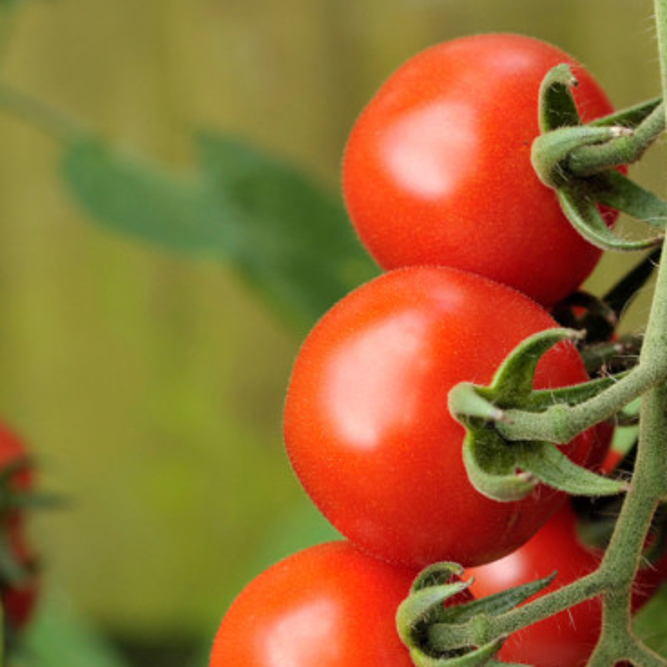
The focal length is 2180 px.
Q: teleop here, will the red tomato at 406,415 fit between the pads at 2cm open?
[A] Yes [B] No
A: B
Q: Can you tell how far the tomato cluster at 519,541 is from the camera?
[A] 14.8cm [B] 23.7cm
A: B
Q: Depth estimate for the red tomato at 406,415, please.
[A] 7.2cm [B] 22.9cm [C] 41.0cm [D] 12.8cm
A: B
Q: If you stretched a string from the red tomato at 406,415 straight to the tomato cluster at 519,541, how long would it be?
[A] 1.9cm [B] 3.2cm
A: A
